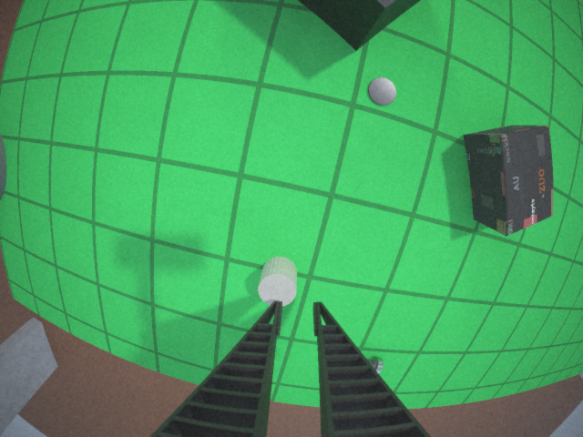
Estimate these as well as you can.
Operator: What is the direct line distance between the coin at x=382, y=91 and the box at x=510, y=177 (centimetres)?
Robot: ~9.6 cm
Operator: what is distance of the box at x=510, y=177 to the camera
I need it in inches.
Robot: ~4.9 in
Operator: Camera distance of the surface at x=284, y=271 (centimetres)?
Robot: ~16.4 cm
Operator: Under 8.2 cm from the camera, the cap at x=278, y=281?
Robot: no
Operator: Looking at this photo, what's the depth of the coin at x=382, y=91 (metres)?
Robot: ~0.151 m
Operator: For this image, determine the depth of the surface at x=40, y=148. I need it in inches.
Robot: ~6.4 in
